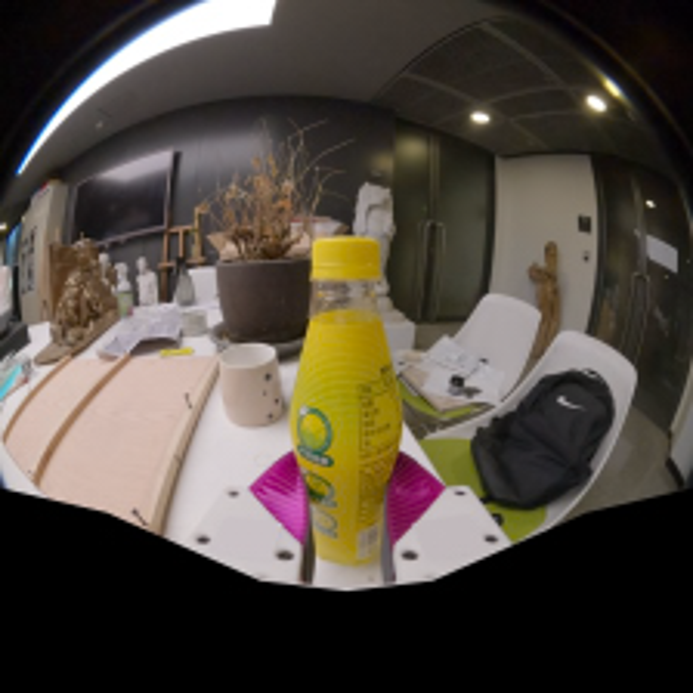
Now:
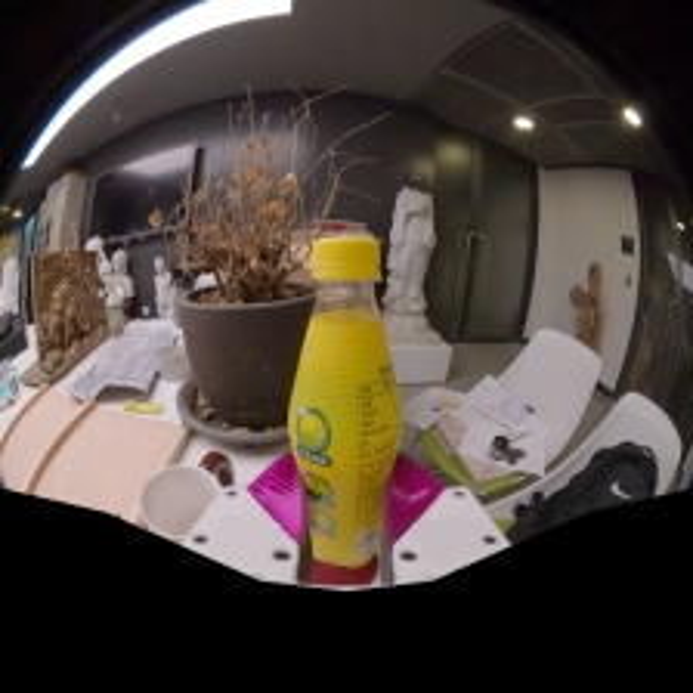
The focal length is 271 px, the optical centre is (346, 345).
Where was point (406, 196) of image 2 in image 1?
[368, 190]
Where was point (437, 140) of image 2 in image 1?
[397, 137]
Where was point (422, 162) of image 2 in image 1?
[382, 158]
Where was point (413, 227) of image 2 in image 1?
[374, 218]
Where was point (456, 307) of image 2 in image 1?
[418, 290]
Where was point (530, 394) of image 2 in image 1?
[483, 348]
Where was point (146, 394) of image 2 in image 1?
[177, 343]
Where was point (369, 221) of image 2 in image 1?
[333, 214]
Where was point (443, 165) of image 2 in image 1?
[402, 160]
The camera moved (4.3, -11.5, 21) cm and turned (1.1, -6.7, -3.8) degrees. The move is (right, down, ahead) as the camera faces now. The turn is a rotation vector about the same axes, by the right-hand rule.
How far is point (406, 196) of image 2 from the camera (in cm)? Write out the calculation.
Same point in image 1: (368, 190)
Lens distortion: too large to triangulate
Depth ≈ 184.7 cm
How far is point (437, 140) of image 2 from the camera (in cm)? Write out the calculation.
Same point in image 1: (397, 137)
Lens distortion: too large to triangulate
Depth ≈ 222.6 cm
